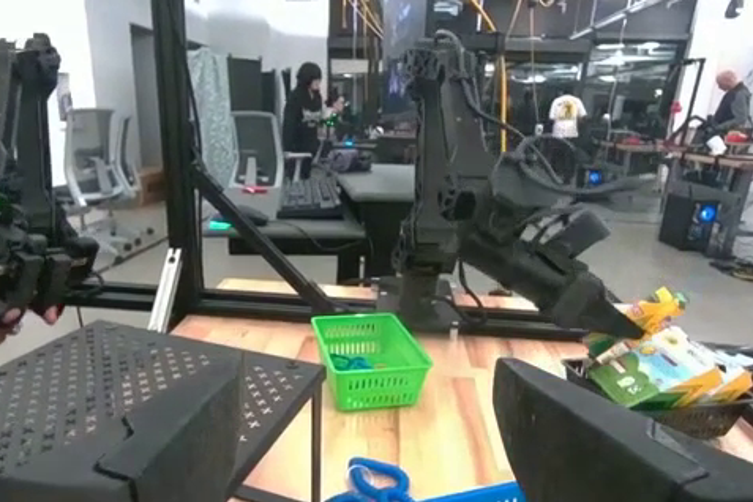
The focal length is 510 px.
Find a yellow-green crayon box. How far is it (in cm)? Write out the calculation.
Position in the image: (663, 376)
Edge pixels: (639, 344), (673, 406)
Apparent size = √((673 − 639)² + (406 − 344)²) = 71 px
Actual size ≈ 7.1 cm
Depth = focal length × actual size ÷ apparent size = 510 × 7.1 ÷ 71 = 51.0 cm
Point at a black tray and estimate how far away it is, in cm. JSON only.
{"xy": [703, 420], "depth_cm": 51.0}
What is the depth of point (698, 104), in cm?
446.5
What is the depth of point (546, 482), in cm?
8.5
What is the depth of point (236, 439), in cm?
9.9
